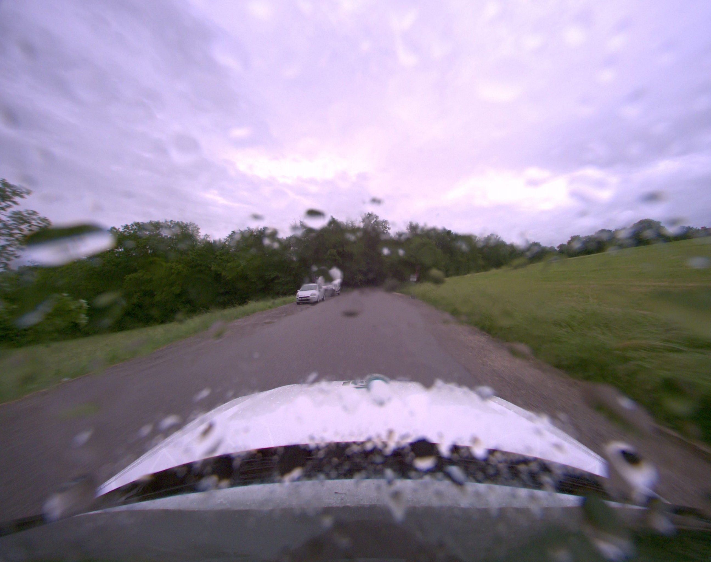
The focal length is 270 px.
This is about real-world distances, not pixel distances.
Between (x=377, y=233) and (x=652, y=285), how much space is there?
59.0 meters

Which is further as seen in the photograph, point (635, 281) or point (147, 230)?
point (147, 230)

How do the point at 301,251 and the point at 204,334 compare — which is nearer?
the point at 204,334

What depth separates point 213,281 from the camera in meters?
52.3

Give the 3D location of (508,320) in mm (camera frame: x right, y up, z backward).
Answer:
(4120, -1111, -7377)

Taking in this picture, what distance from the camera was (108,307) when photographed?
2042 inches

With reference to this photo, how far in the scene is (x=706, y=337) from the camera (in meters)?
3.62

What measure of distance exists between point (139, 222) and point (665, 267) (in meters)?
86.3

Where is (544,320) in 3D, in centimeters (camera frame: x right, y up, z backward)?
(465, -101, -674)

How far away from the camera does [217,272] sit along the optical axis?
4846 centimetres

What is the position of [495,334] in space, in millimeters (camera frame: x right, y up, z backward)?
(4003, -1603, -7889)

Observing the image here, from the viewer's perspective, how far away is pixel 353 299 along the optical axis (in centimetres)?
2089

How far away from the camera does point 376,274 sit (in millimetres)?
69710

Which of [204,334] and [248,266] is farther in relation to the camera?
[248,266]

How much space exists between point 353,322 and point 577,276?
1553 centimetres

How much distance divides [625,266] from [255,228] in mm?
58722

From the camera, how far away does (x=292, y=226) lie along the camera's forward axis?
60024 mm

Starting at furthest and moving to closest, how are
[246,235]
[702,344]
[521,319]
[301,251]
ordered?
1. [246,235]
2. [301,251]
3. [521,319]
4. [702,344]

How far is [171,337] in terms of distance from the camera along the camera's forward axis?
8453 mm

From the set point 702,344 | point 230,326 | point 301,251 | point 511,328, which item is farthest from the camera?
point 301,251

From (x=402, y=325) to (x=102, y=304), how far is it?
68.8m

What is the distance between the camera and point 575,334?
471 cm

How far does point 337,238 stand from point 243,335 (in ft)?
129
